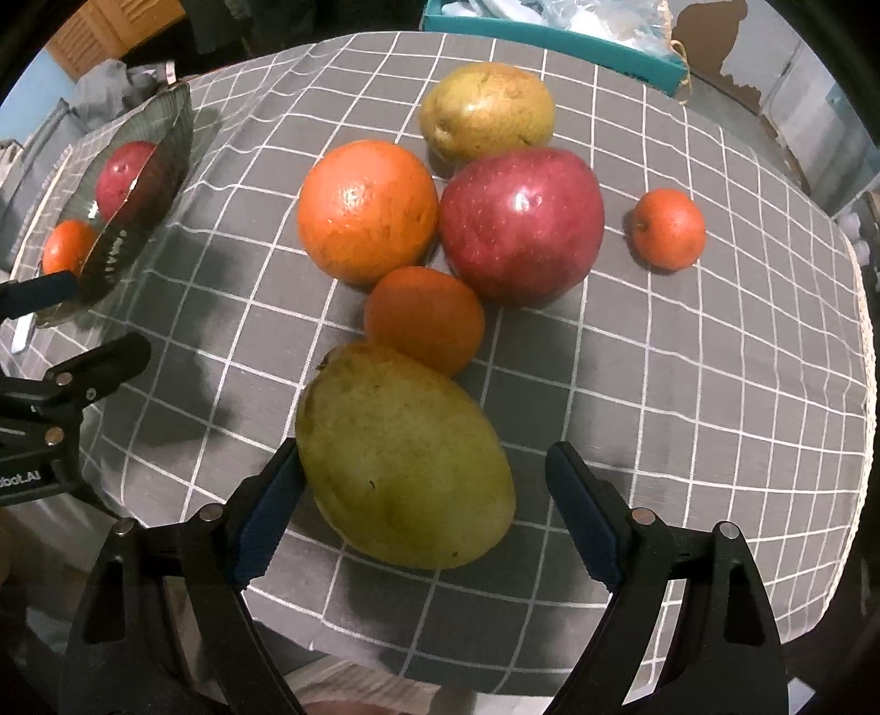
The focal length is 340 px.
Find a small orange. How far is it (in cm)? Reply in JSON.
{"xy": [419, 311], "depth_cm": 11.5}
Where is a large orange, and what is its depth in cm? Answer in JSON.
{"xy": [368, 202], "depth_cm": 10.9}
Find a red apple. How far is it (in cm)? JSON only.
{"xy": [521, 216], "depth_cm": 10.0}
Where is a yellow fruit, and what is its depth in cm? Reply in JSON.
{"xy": [405, 462], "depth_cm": 7.9}
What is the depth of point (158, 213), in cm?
16.9
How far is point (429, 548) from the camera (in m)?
0.08
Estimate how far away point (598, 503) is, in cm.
7.4
